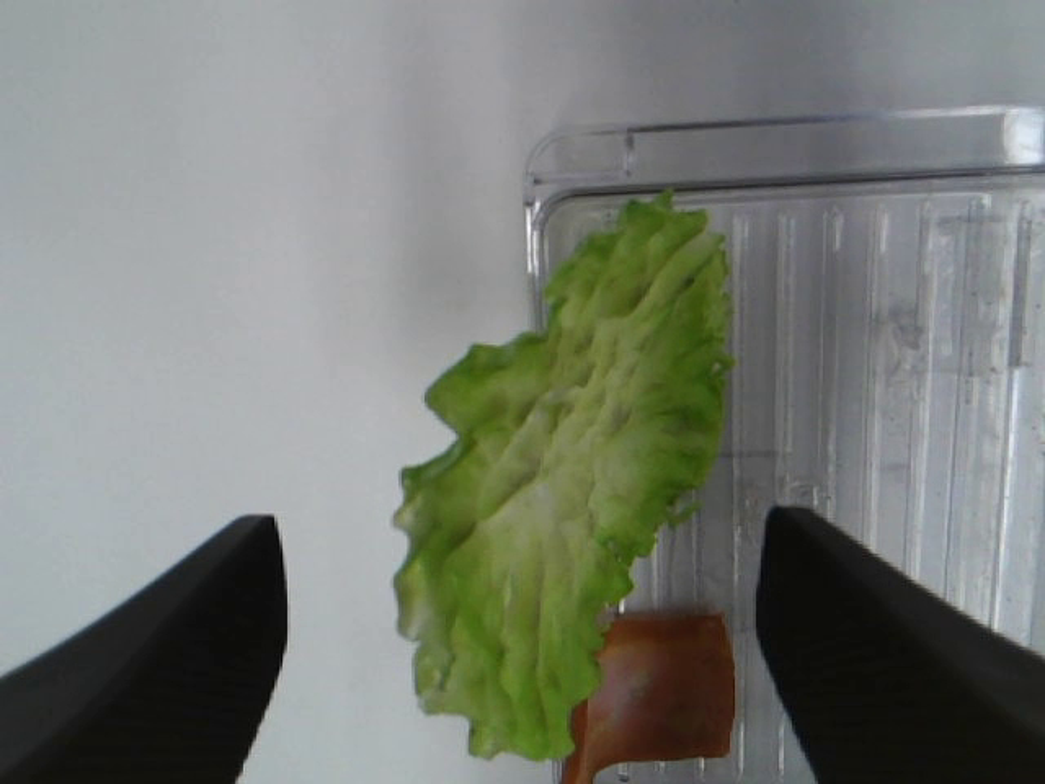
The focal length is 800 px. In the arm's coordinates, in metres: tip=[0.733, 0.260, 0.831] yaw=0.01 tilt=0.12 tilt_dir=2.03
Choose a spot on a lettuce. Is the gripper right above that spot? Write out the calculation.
Lettuce: pixel (585, 423)
Spot straight below the gripper: (524, 498)
Gap right in the picture ≈ 0.012 m
Gap up in the picture ≈ 0.006 m
Picture right, in the arm's axes = (cos(yaw), sin(yaw)) = (cos(0.01), sin(0.01)) = (1.000, 0.010)
Picture up, in the arm's axes = (-sin(yaw), cos(yaw)) = (-0.010, 1.000)
Move = gap right × picture right + gap up × picture up = 0.012 × (1.000, 0.010) + 0.006 × (-0.010, 1.000) = (0.012, 0.006) m
Goal = tip + move = (0.733, 0.260) + (0.012, 0.006) = (0.745, 0.266) m
Length of the move = √(0.012² + 0.006²) = 0.013 m
Lined up (within 0.02 m)? 0.013 < 0.02, so yes
